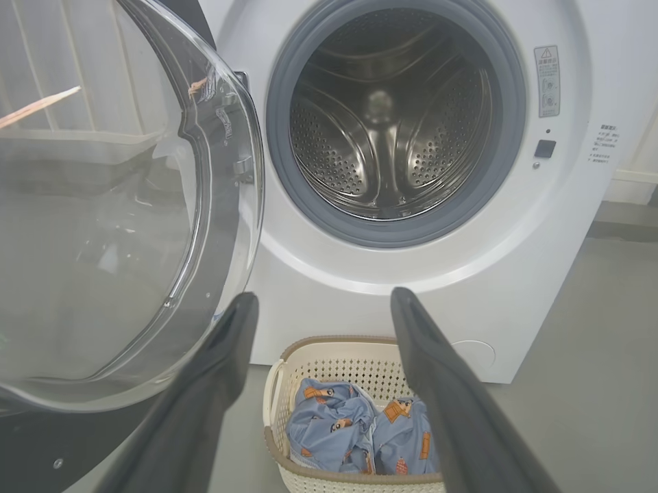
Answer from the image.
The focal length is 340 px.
Operator: What is the direct line distance between pixel (618, 302) and pixel (364, 234) (millimetres)? No need to be exact. Leave out the unit.
Robot: 846
Operator: What's the range from the camera to pixel (631, 348) (millimetres)? No need to be exact. Leave out the unit.
Robot: 746
Operator: So how far away from us is pixel (523, 311) in this picture (millimetres)? No need to be exact. Leave out the unit.
Robot: 539
Operator: Distance of pixel (364, 234) from camera < 850 mm? (yes/no)
Robot: Yes.
Operator: Which one is more distant from the lens: pixel (360, 356) or pixel (586, 311)?
Robot: pixel (586, 311)
Operator: I want to know how far pixel (618, 302) is from the camera. Answer in millimetres. No need to be exact. Leave out the unit.
Robot: 896
Operator: Where along the depth axis is pixel (503, 253), counting from the camera (millimetres)? No need to be exact. Leave out the unit.
Robot: 490
